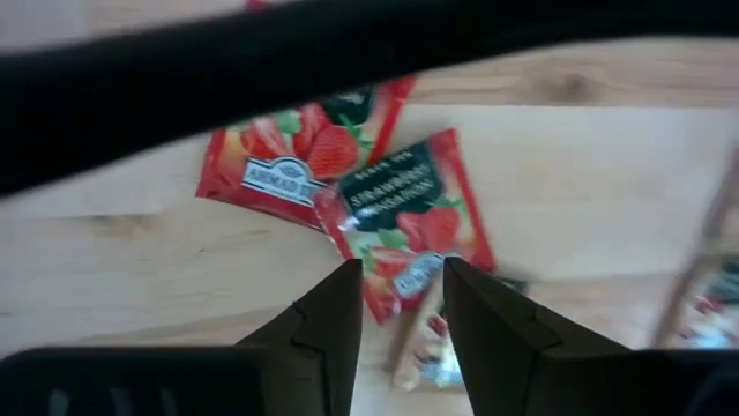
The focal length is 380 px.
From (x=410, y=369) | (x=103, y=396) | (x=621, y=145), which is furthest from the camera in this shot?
(x=410, y=369)

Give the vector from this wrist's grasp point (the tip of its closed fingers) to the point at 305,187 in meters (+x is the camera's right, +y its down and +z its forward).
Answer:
(-0.038, -0.029, 0.049)

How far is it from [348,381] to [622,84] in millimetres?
170

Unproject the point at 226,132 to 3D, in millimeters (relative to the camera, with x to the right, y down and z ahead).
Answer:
(-56, -31, 145)

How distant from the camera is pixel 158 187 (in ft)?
0.49

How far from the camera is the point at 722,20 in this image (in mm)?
160

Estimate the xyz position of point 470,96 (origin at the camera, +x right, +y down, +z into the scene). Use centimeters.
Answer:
(4.1, -4.8, 15.6)

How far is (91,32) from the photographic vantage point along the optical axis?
0.420 ft

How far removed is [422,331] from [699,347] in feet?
0.61

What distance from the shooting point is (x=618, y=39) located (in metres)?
0.16

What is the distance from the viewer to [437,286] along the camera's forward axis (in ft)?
0.61

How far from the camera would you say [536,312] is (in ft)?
0.23

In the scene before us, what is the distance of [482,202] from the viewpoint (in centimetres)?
17.5

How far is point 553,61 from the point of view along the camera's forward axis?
15.5 centimetres

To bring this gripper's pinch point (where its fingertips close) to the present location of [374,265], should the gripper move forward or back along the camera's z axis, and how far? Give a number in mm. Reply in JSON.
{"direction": "forward", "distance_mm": 68}

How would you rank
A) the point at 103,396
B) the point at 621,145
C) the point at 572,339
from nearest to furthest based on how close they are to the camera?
the point at 103,396
the point at 572,339
the point at 621,145

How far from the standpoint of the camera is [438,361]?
204 millimetres

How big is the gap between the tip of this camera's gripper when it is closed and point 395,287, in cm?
7.7

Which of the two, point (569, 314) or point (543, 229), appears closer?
point (543, 229)

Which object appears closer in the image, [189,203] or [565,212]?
[189,203]

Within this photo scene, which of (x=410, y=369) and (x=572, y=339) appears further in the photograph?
(x=410, y=369)

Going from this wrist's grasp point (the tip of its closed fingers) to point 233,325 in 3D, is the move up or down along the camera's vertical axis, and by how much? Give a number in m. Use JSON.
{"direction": "down", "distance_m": 0.036}

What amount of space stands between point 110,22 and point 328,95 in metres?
0.08

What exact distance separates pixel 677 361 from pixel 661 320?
0.24 meters

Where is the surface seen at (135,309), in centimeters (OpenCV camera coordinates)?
(-10.7, 4.5, 16.9)

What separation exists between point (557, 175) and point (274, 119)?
130mm

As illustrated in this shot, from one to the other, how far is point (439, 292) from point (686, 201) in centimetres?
13.7
